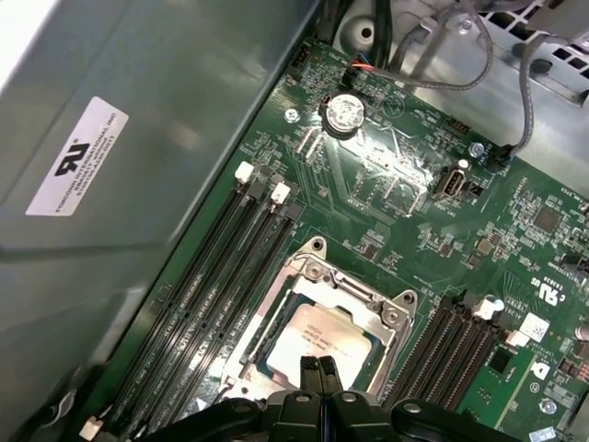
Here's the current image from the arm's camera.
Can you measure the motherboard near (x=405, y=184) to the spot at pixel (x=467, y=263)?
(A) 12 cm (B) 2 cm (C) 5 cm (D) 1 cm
(C) 5 cm
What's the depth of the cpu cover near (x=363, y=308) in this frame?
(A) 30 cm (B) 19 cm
(B) 19 cm
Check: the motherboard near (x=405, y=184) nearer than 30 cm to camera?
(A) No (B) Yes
(B) Yes
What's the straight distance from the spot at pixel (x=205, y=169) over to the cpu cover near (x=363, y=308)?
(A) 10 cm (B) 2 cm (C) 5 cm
(A) 10 cm
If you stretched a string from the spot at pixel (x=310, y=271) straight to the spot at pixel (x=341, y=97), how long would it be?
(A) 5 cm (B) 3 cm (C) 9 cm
(C) 9 cm
